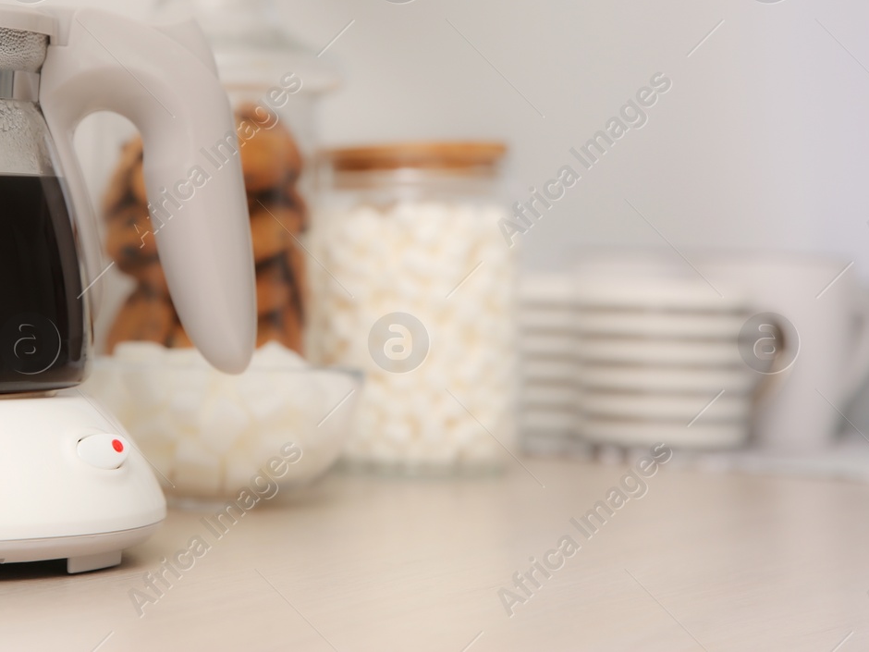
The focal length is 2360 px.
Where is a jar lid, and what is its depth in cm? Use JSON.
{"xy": [418, 155], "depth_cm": 105.8}
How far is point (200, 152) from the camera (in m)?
0.83
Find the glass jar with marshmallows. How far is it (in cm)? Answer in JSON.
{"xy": [418, 301], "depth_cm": 104.5}
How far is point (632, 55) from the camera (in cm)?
129.6
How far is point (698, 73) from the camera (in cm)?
130.6
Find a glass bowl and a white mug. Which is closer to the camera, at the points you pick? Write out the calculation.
Glass bowl: pixel (226, 415), depth ≈ 93.4 cm
White mug: pixel (813, 341), depth ≈ 118.7 cm
Comparison: 93.4 < 118.7
Answer: glass bowl
